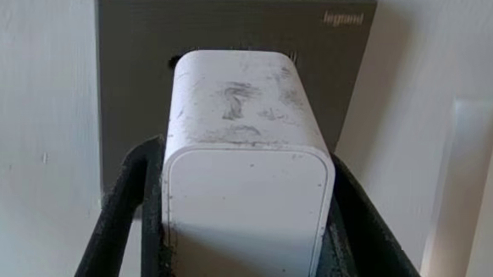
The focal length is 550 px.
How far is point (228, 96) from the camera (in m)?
0.109
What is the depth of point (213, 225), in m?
0.101
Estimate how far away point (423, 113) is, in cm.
22.0
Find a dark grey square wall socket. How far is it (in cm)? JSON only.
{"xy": [160, 24], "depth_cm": 17.3}
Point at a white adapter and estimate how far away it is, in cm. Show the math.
Position in the image: (246, 168)
Endpoints: (162, 211), (328, 211)
Apparent span = 328 - 162 = 166 px
True span ≈ 3.0 cm
Distance = focal length × true span / apparent span = 550 × 3.0 / 166 = 9.9 cm
